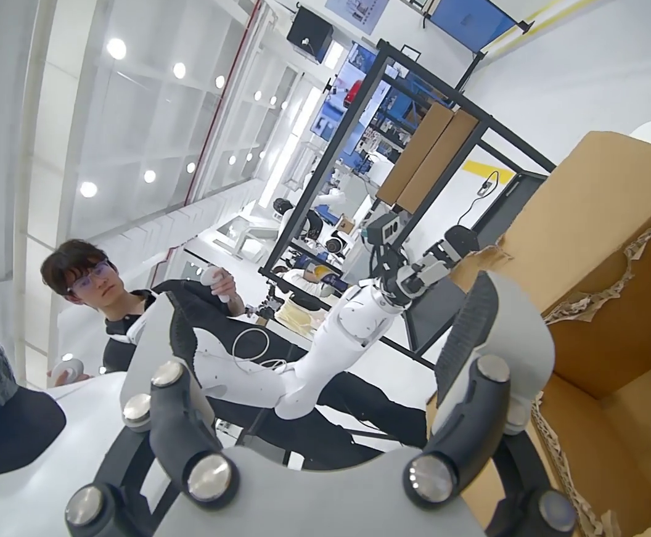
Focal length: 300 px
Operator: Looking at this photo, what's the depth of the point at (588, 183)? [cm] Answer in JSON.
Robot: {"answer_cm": 27.7}
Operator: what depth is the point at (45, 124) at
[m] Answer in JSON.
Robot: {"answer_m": 2.788}
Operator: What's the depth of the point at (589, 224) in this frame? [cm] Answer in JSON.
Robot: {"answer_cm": 27.1}
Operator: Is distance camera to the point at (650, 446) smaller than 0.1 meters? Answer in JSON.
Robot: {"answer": false}
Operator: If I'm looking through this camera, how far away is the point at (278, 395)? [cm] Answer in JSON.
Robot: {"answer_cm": 66.0}
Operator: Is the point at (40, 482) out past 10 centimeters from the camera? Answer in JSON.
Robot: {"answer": true}
